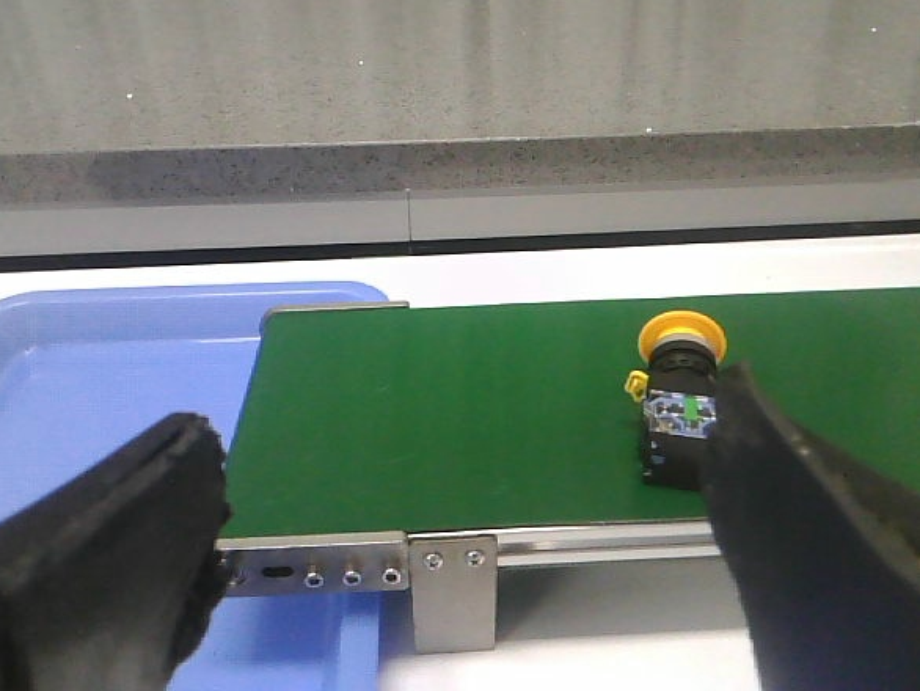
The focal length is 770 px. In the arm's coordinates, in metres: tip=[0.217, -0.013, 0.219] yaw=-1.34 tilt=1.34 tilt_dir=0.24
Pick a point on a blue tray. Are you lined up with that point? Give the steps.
Blue tray: at (73, 393)
Where the gripper would land, going straight down: below the picture
Gap right in the picture ≈ -0.219 m
Gap up in the picture ≈ 0.260 m
Picture right, in the arm's axes = (cos(yaw), sin(yaw)) = (cos(-1.34), sin(-1.34)) = (0.229, -0.973)
Picture up, in the arm's axes = (-sin(yaw), cos(yaw)) = (0.973, 0.229)
Move = gap right × picture right + gap up × picture up = -0.219 × (0.229, -0.973) + 0.260 × (0.973, 0.229) = (0.203, 0.273) m
Goal = tip + move = (0.217, -0.013) + (0.203, 0.273) = (0.420, 0.260) m
Length of the move = √(0.203² + 0.273²) = 0.340 m
Lined up (within 0.02 m)? 0.340 ≥ 0.02, so no
